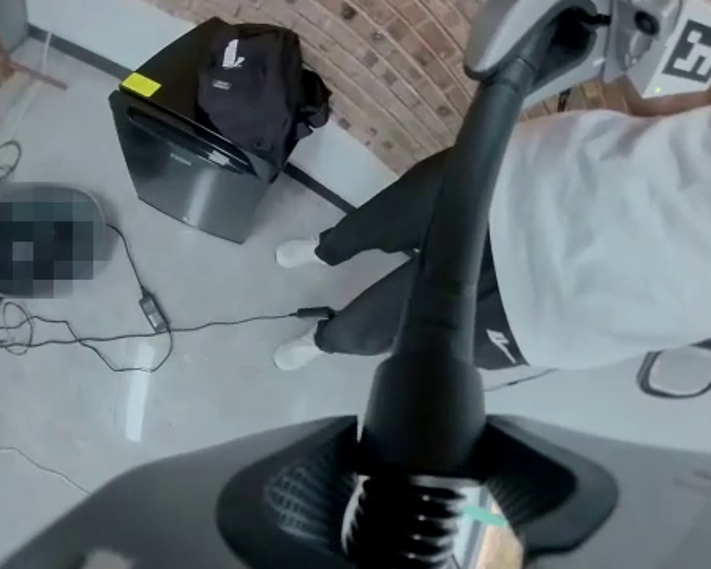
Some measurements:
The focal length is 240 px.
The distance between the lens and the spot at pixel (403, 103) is 658 mm.
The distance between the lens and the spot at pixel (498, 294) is 260 mm.
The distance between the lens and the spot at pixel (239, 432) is 752 mm.
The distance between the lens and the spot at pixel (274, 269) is 946 mm.
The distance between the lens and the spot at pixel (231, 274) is 856 mm.
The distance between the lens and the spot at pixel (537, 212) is 209 mm.
